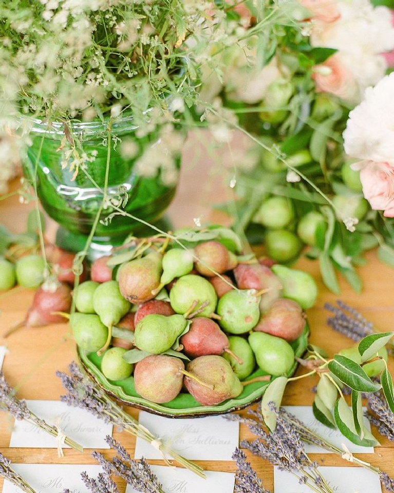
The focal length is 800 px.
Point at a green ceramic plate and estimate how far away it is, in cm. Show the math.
Location: (183, 398)
Edges: (107, 391), (294, 371)
Span in pixels = √((294 - 107)² + (391 - 371)²) = 188 px
Physical span ≈ 17.1 cm
Depth = focal length × physical span / span in pixels = 800 × 17.1 / 188 = 72.8 cm
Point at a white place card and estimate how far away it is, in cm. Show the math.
Location: (190, 437)
Edges: (137, 438), (239, 439)
Span in pixels = √((239 - 137)² + (439 - 438)²) = 102 px
Physical span ≈ 9.5 cm
Depth = focal length × physical span / span in pixels = 800 × 9.5 / 102 = 74.5 cm
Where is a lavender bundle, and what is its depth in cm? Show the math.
Location: (111, 412)
Edges: (56, 372), (204, 477)
Span in pixels = √((204 - 56)² + (477 - 372)²) = 181 px
Physical span ≈ 16.9 cm
Depth = focal length × physical span / span in pixels = 800 × 16.9 / 181 = 74.7 cm
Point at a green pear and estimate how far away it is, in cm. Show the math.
Location: (211, 380)
Edges: (186, 368), (240, 393)
Span in pixels = √((240 - 186)² + (393 - 368)²) = 60 px
Physical span ≈ 5.3 cm
Depth = focal length × physical span / span in pixels = 800 × 5.3 / 60 = 70.7 cm
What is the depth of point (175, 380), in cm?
71.3
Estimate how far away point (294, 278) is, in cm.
81.9
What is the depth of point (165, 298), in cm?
77.4
